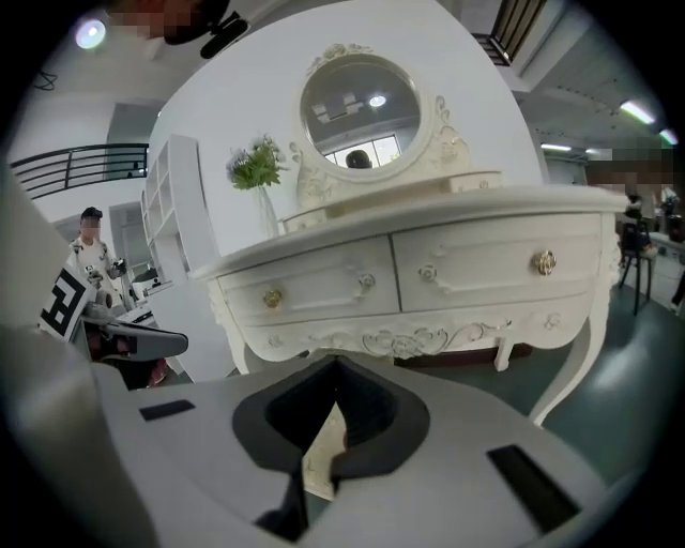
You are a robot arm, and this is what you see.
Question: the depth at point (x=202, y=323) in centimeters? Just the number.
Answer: 87.9

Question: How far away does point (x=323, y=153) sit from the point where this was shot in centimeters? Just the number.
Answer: 52.8

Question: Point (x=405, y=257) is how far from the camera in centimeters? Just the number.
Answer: 19.9

